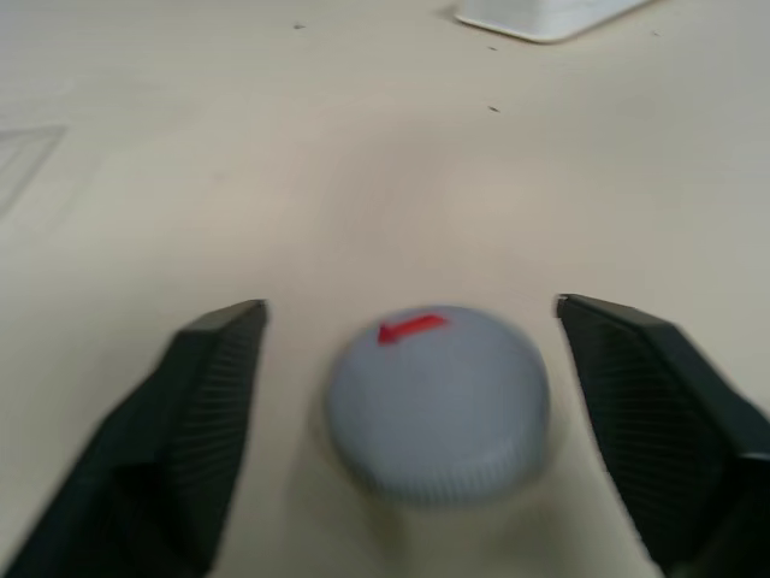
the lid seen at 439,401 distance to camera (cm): 9.2
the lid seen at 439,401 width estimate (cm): 4.5
